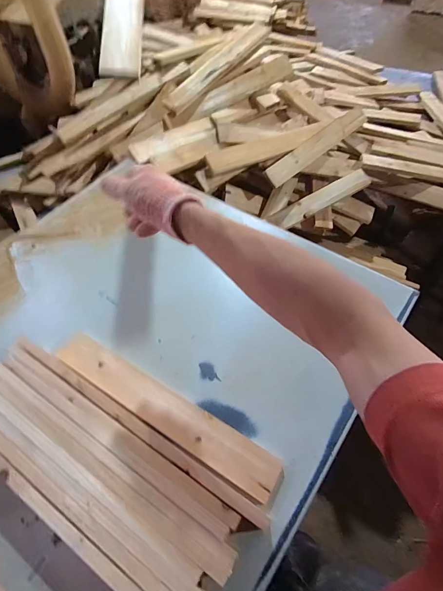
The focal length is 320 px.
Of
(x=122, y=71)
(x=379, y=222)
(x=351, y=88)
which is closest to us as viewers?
(x=122, y=71)

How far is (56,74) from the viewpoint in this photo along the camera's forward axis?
5.454ft

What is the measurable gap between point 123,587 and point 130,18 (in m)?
0.938

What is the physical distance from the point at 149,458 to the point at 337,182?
40.65 inches

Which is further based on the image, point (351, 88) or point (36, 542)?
point (351, 88)

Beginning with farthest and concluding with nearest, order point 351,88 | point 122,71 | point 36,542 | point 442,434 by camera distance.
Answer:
1. point 351,88
2. point 122,71
3. point 36,542
4. point 442,434

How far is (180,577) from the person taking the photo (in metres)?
0.412

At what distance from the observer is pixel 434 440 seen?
20.8 cm

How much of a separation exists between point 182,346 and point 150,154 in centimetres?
61.5

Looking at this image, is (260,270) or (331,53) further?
(331,53)

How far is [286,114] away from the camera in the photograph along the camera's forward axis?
1.337m

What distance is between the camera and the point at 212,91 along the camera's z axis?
1.074 meters

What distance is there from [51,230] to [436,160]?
137.7cm

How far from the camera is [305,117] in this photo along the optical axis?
1.245m

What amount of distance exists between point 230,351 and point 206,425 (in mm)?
156

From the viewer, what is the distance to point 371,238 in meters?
1.327

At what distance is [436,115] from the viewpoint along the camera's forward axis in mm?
1410

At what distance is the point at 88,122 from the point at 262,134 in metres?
0.607

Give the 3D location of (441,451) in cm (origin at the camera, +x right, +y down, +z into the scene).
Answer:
(14.0, 9.9, 20.4)

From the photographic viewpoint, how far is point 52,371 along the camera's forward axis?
57.3cm

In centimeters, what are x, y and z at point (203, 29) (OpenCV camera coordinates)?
(-11.2, -168.8, 204.6)

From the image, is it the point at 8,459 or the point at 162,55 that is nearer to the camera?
the point at 8,459

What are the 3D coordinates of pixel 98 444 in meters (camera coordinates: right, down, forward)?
(-0.192, 0.232, 0.502)
